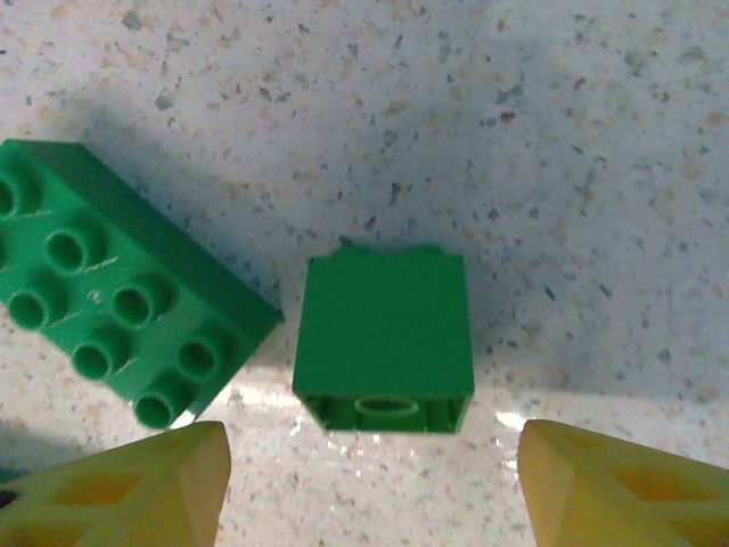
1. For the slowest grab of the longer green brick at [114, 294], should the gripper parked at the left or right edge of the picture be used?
Right
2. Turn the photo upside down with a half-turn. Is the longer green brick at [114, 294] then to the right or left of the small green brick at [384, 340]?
Right
